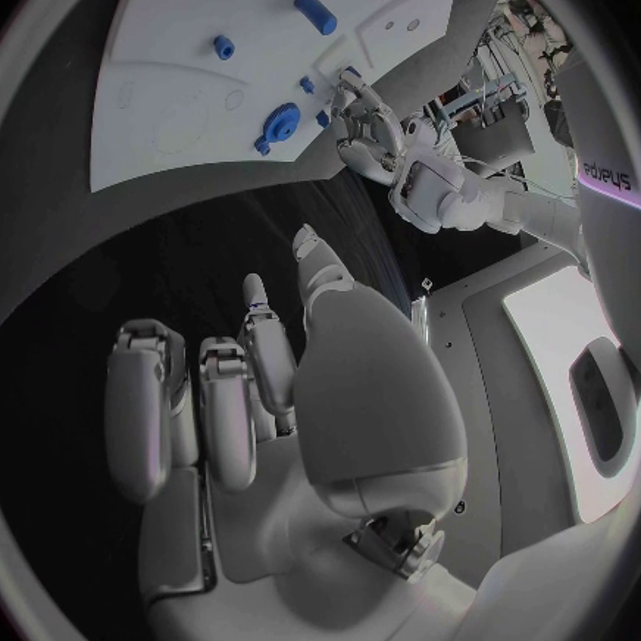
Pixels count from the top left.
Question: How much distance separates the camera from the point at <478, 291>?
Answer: About 233.1 centimeters.

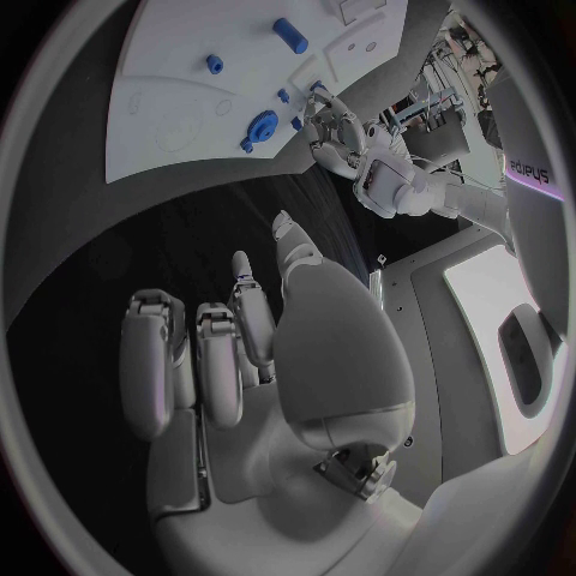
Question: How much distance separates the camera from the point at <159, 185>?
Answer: About 19.0 centimeters.

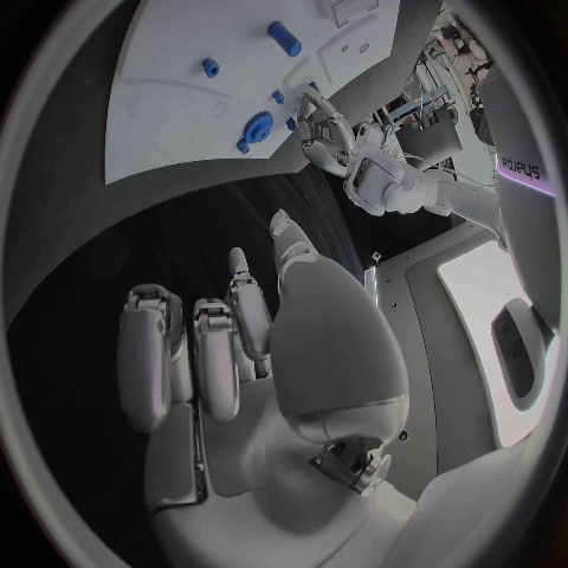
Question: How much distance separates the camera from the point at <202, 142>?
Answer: About 19.3 centimeters.

